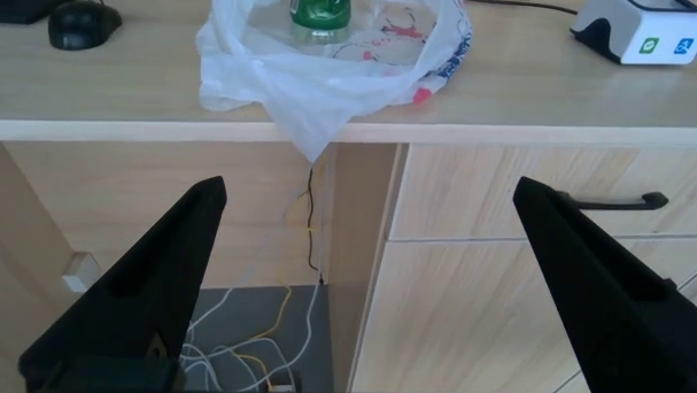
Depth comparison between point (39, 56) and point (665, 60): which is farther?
Point (665, 60).
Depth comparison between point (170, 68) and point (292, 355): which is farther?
Point (292, 355).
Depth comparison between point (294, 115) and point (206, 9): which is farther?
Point (206, 9).
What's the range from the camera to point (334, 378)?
1058 mm.
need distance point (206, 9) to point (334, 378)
955 mm.
